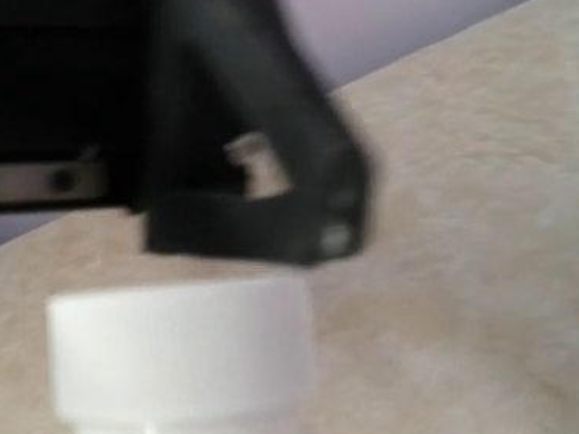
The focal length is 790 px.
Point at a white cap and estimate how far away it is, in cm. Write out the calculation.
Position in the image: (206, 350)
Edge pixels: (177, 284), (186, 422)
Span in pixels = sqrt((186 - 177)^2 + (422 - 284)^2) = 138 px
Real span ≈ 1.3 cm
Depth = focal length * real span / span in pixels = 790 * 1.3 / 138 = 7.4 cm
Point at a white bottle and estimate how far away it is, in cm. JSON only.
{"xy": [181, 381], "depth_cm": 7.0}
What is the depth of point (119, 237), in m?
0.658
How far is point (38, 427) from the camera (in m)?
0.495
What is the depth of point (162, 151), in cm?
16.3
